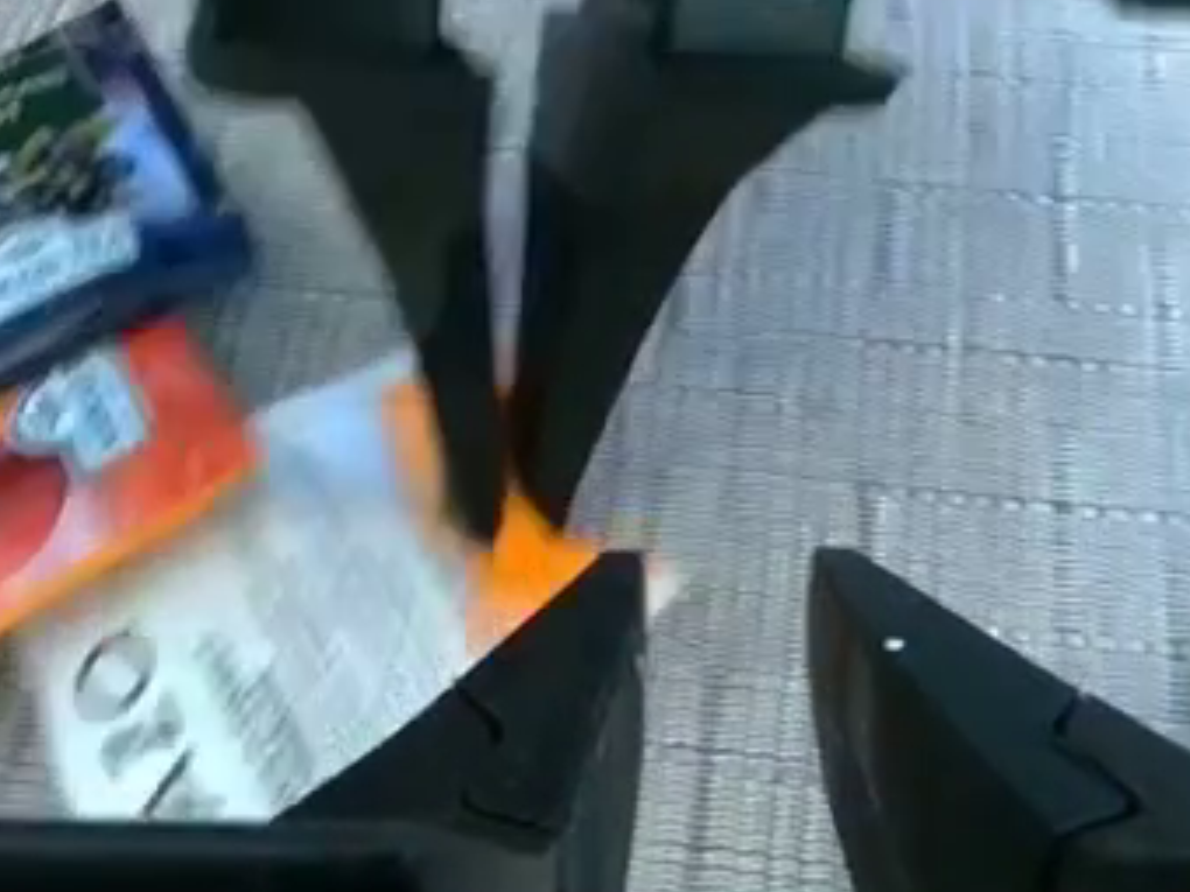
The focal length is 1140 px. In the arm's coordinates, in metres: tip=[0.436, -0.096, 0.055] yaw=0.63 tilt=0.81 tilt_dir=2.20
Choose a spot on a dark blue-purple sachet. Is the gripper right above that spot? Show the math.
Dark blue-purple sachet: pixel (12, 211)
Spot straight below the gripper: (691, 721)
Gap right in the picture: about -0.108 m
Gap up in the picture: about 0.080 m
Picture right, in the arm's axes = (cos(yaw), sin(yaw)) = (cos(0.63), sin(0.63)) = (0.808, 0.589)
Picture up, in the arm's axes = (-sin(yaw), cos(yaw)) = (-0.589, 0.808)
Move = gap right * picture right + gap up * picture up = -0.108 * (0.808, 0.589) + 0.080 * (-0.589, 0.808) = (-0.134, 0.001) m
New position = tip + move = (0.436, -0.096) + (-0.134, 0.001) = (0.302, -0.095) m
Distance to move = sqrt((-0.134)^2 + 0.001^2) = 0.134 m
Lined up (within 0.02 m)? 0.134 >= 0.02, so no
